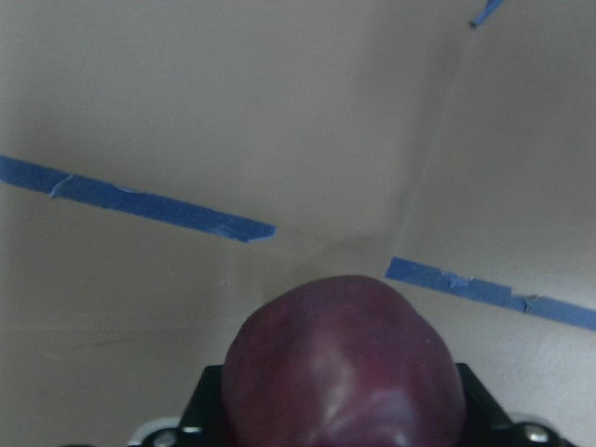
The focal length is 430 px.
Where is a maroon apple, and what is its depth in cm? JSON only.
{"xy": [336, 365], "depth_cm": 12.4}
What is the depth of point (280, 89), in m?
0.160
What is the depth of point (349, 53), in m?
0.159
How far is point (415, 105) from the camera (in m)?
0.167
